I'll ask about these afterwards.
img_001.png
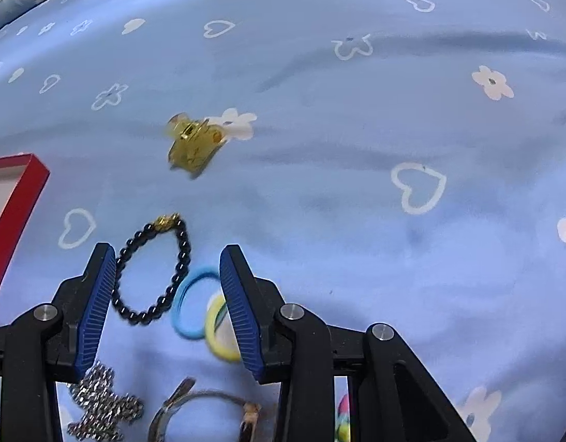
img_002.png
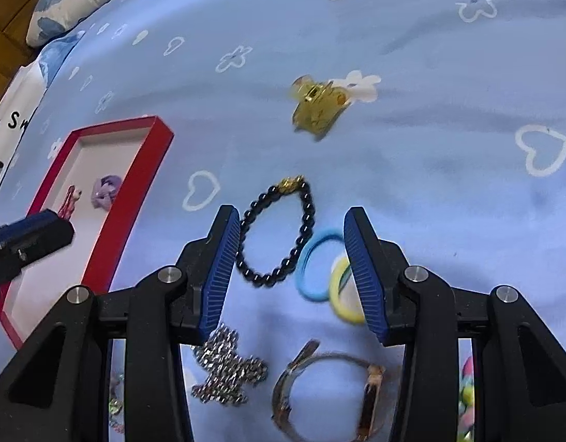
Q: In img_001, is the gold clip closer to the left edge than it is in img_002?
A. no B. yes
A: B.
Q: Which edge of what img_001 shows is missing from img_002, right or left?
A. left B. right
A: B.
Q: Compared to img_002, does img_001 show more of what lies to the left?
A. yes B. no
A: B.
